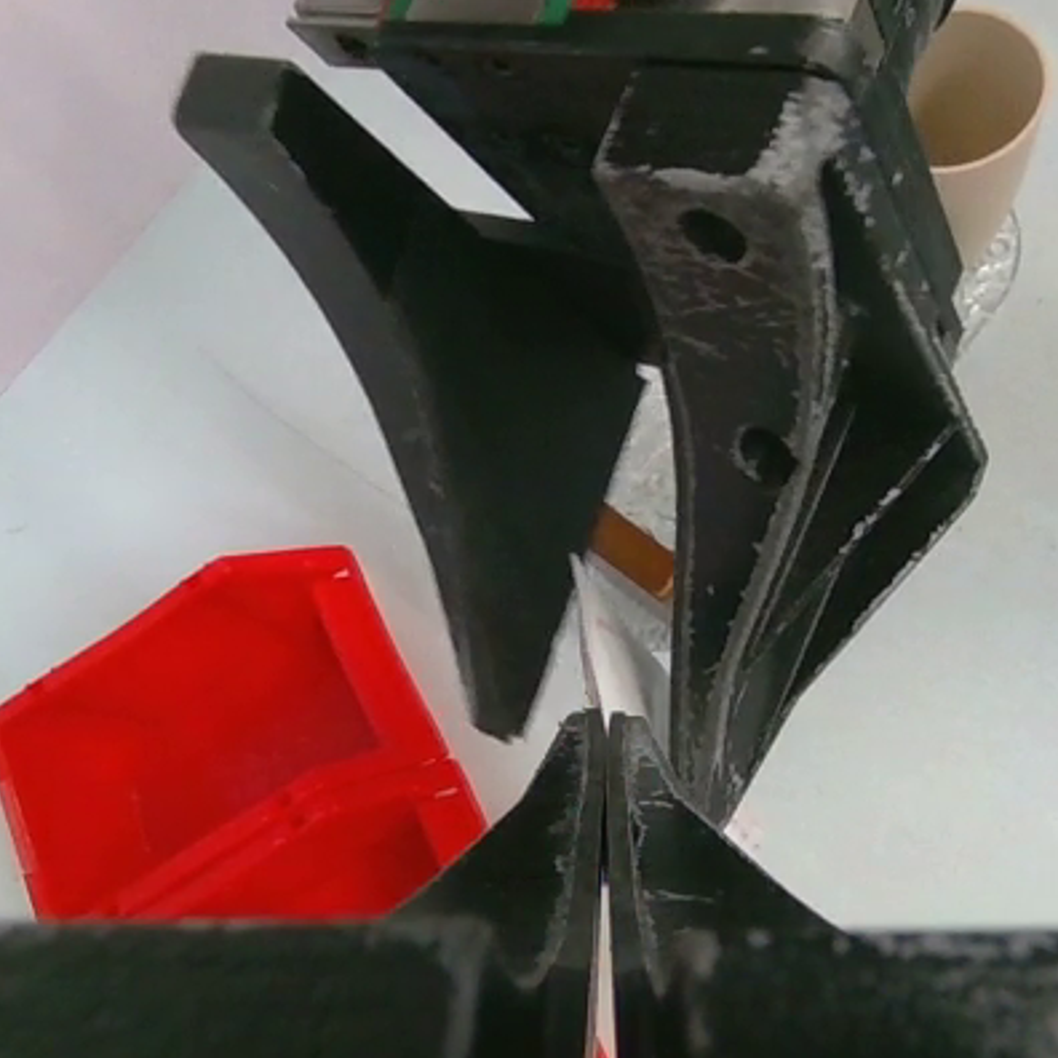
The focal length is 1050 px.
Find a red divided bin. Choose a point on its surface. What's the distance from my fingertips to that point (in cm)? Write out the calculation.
Where the fingertips would meet: at (604, 720), depth: about 14.9 cm
Red divided bin: at (239, 760), depth: about 52.3 cm
Forward = object depth - fingertip depth = 52.3 - 14.9 = 37.4 cm
Right of the fingertips: about -18.8 cm
Down from the fingertips: about 6.5 cm
Distance = sqrt(forward^2 + right^2 + down^2) = sqrt(37.4^2 + (-18.8)^2 + 6.5^2) = 42.4 cm
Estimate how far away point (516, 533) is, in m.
0.189
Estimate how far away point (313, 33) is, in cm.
14.0
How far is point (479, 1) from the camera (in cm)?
11.9
